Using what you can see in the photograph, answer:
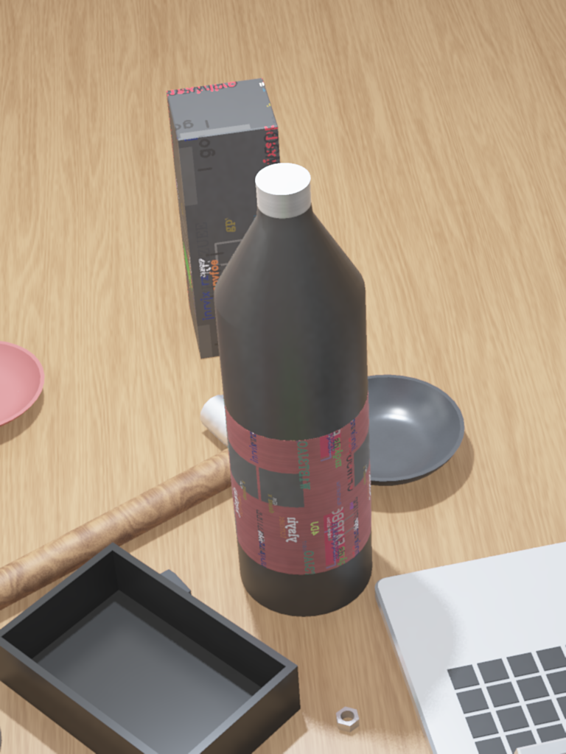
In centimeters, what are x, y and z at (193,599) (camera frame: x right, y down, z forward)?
(-5.6, 13.9, 112.0)

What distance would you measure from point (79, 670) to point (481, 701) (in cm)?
25.2

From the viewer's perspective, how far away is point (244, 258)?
1.01m

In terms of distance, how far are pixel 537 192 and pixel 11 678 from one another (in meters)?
0.64

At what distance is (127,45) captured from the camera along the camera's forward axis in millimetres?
1718

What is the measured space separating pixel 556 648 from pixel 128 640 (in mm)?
270

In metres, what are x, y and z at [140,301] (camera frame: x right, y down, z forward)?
(-0.112, -0.060, 1.417)

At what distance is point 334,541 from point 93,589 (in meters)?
0.16

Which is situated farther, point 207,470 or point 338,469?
point 207,470

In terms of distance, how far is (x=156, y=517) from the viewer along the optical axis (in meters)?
1.21

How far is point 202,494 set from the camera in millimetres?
1228

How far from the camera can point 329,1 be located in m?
1.76

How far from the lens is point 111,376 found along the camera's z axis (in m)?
1.35

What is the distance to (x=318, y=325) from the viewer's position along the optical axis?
39.70 inches

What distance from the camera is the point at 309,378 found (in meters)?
1.03

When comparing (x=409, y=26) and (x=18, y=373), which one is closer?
(x=18, y=373)

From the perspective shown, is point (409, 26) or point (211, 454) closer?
point (211, 454)
